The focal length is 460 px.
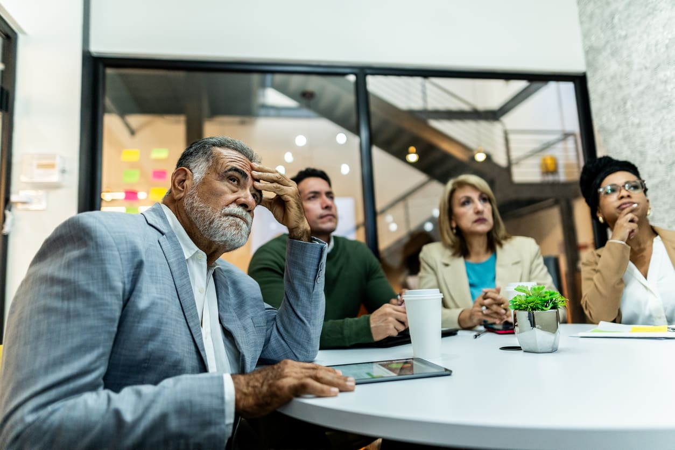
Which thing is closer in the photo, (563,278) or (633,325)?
(633,325)

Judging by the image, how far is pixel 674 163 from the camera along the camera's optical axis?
7.78 ft

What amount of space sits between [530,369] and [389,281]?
75.4 inches

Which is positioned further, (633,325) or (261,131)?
(261,131)

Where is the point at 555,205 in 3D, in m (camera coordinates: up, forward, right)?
(0.13, 2.99, 1.43)

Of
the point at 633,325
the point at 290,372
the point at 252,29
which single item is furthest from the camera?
the point at 252,29

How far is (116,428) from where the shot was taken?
702mm

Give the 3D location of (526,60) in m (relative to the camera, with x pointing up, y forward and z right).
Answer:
(1.11, 3.07, 1.27)

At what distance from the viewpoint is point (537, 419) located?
0.58m

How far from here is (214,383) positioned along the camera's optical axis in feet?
2.45

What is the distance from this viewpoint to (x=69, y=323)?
2.45 feet

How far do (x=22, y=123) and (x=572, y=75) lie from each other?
342cm

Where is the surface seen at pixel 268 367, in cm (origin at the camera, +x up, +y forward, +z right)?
(-26, 82, -12)

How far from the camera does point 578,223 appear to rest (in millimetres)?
2992

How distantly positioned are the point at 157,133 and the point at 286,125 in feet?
2.55

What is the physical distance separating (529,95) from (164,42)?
2.40 metres

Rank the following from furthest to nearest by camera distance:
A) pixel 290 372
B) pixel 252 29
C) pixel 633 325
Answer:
pixel 252 29
pixel 633 325
pixel 290 372

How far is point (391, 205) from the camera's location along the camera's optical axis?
285 centimetres

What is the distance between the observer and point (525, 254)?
7.41ft

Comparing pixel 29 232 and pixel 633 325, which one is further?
pixel 29 232

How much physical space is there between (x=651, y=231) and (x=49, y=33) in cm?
323

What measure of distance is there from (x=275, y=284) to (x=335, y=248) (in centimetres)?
58

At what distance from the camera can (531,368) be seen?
88 centimetres
